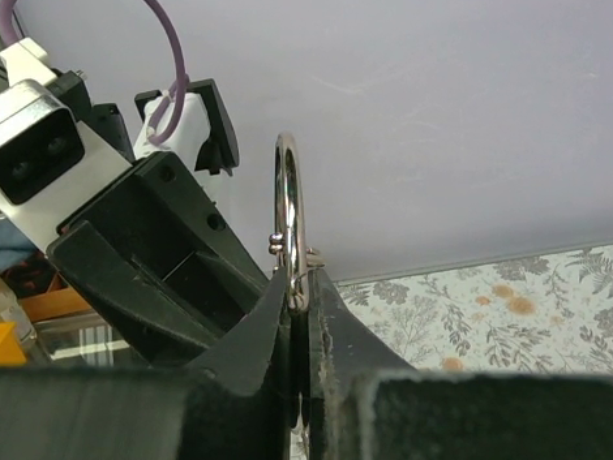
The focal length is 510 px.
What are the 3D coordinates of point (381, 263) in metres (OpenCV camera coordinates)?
(0.138, 0.062, 0.945)

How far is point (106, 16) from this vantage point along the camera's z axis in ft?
2.304

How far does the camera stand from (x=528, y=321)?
2.421ft

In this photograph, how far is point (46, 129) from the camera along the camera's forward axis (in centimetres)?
21.2

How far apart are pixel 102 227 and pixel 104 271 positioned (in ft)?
0.080

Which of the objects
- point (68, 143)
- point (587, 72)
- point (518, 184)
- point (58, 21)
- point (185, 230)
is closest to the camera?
point (68, 143)

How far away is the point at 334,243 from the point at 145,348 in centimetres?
69.4

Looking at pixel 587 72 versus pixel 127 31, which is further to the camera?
pixel 587 72

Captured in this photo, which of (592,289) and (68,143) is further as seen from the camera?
(592,289)

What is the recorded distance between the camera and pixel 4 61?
0.776 feet

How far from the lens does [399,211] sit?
0.890 metres

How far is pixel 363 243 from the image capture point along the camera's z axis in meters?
0.920

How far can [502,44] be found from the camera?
29.30 inches

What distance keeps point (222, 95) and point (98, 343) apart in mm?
477

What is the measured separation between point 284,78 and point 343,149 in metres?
0.148

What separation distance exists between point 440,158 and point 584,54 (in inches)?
10.29

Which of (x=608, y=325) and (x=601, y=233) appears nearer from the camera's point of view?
(x=608, y=325)

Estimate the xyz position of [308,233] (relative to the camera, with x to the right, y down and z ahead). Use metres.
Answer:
(0.003, 0.007, 0.907)

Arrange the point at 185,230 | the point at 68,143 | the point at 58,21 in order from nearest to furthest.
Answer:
the point at 68,143, the point at 185,230, the point at 58,21

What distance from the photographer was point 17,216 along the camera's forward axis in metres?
0.229

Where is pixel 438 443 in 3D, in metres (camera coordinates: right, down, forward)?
(0.008, 0.013, 0.032)

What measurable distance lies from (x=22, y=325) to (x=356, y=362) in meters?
0.904

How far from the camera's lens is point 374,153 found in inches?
32.70
